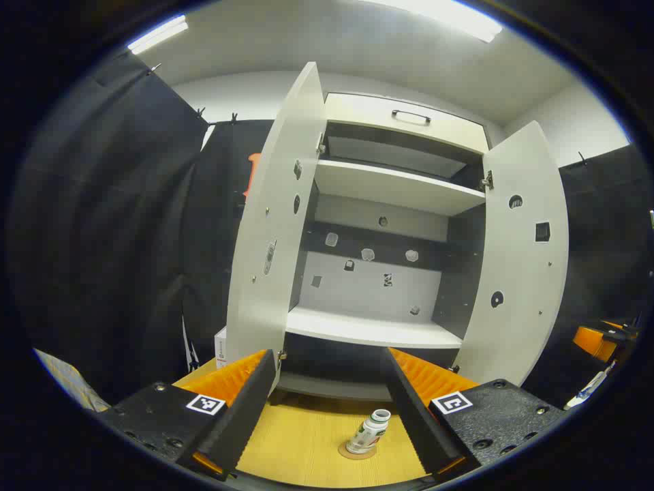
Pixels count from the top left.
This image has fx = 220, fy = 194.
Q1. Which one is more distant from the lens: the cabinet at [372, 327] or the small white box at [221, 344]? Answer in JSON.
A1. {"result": "cabinet"}

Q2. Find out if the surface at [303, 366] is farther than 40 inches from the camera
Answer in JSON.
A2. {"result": false}

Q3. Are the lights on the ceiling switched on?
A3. Yes, the ceiling lights are on.

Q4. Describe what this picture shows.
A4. A wide-angle view from a robot gripper with black and orange fingers shows a white cabinet with its doors open, a small bottle on a yellowish wooden surface in front of it, and black curtains on both sides.

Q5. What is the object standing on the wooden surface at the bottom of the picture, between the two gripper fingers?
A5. It is a small, mostly white bottle with a label, standing on a round coaster-like disc.

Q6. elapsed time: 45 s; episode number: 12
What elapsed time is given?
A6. 45 s

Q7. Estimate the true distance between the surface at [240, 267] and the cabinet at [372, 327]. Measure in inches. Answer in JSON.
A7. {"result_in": 18.6}

